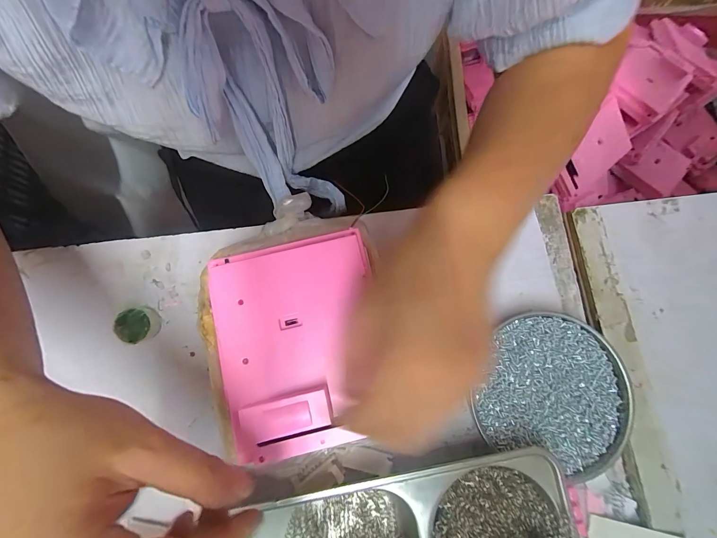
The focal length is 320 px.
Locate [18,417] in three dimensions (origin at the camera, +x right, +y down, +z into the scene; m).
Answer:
(-0.141, 0.062, 0.133)

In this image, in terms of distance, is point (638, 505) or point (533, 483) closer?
point (533, 483)

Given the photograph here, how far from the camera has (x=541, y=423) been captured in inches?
10.87

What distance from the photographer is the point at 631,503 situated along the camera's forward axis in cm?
27.5

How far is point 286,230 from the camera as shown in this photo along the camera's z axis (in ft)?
0.94

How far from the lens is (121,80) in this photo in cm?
21.0

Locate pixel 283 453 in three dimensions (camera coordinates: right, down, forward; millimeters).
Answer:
(-54, 132, 230)

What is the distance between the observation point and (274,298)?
247mm

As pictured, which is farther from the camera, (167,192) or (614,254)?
(167,192)

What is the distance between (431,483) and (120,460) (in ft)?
0.68

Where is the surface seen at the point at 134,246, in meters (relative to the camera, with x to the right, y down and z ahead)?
(-0.219, -0.022, 0.312)

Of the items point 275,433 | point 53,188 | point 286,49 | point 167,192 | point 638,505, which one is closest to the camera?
point 286,49

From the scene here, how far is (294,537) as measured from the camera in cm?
26.3

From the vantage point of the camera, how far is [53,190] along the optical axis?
722 mm

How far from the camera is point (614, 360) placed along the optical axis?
280 millimetres

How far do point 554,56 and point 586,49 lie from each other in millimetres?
19

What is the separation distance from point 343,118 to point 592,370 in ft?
1.02

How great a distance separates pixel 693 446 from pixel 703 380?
0.192 feet

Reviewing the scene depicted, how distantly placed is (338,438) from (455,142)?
1.928 feet

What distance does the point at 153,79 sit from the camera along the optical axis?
0.669 feet

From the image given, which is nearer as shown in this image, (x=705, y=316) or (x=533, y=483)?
(x=533, y=483)

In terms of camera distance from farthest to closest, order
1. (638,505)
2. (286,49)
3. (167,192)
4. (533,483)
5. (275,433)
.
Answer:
(167,192) > (638,505) > (533,483) > (275,433) > (286,49)

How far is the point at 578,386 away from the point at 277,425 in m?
0.26
